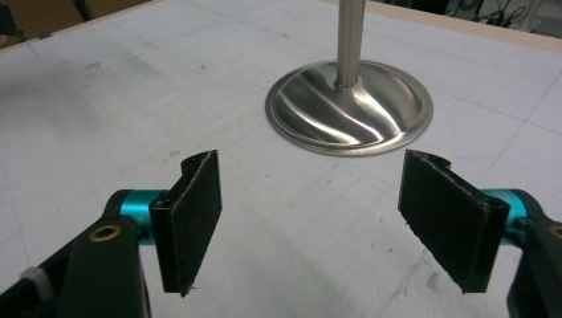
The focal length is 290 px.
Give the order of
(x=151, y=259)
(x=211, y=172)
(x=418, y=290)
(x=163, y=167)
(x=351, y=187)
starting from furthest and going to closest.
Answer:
(x=163, y=167)
(x=351, y=187)
(x=151, y=259)
(x=418, y=290)
(x=211, y=172)

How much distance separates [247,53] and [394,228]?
0.908 feet

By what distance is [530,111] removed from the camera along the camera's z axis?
22.5cm

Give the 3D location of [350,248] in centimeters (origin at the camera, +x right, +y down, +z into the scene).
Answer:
(4.0, 5.0, 16.2)

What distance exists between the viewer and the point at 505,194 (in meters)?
0.075

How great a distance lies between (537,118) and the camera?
22.0 centimetres

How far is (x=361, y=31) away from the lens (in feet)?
0.716

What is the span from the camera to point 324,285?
0.149m

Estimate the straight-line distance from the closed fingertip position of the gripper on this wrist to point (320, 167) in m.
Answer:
0.099

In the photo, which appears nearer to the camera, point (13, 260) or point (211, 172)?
point (211, 172)

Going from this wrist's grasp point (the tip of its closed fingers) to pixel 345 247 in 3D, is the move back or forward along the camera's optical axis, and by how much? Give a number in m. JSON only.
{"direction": "forward", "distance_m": 0.051}

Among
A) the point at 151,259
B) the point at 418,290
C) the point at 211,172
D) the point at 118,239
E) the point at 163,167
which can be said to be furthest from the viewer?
the point at 163,167

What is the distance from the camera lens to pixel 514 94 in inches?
9.58

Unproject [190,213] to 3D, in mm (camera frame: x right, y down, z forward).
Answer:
(-24, 15, 77)

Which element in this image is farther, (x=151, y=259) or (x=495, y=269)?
(x=151, y=259)

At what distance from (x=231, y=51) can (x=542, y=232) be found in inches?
14.19

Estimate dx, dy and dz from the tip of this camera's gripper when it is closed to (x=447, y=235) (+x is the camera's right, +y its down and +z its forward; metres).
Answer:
(0.037, 0.012, -0.035)

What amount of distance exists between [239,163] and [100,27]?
44.9 centimetres

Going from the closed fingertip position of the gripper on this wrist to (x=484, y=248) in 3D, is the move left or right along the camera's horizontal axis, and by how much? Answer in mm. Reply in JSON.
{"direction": "right", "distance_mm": 39}

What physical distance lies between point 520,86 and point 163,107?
329 millimetres

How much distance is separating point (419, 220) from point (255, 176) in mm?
134

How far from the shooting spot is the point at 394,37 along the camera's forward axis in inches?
13.50

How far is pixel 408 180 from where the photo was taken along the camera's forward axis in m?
0.098

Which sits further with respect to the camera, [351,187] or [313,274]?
[351,187]

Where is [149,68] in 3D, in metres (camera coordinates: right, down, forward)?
(-0.162, -0.114, 0.356)

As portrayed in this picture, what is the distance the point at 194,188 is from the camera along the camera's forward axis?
0.081 metres

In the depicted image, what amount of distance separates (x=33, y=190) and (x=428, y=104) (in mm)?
327
